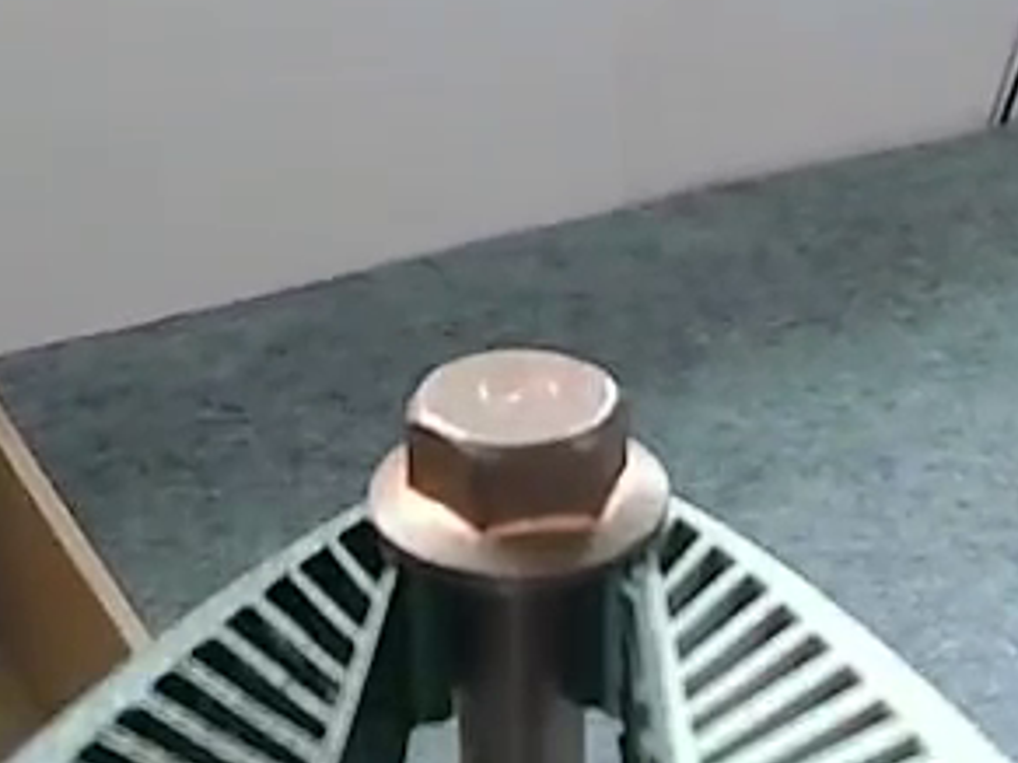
Operator: would the bolt be more than 3.1 cm across
(yes/no)
Robot: No
Operator: What distance separates the bolt from the camera? Roughly is fine.
Robot: Around 11 cm
